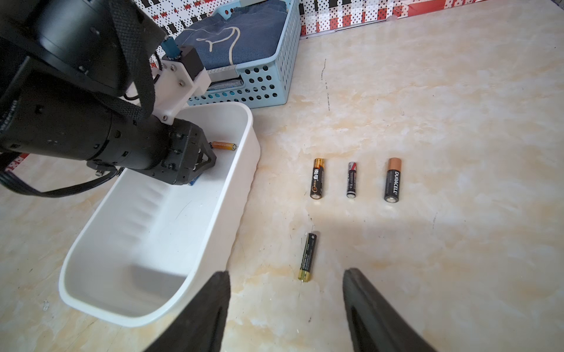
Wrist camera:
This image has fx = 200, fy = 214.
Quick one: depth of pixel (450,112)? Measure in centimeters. Roughly 26.2 cm from the viewpoint.
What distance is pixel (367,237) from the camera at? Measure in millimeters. 205 mm from the camera.
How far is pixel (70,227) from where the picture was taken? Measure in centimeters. Pixel (70,227) sits about 32.4 cm away.
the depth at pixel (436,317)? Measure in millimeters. 160 mm from the camera.
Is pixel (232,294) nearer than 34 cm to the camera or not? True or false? true
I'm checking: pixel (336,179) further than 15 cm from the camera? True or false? true
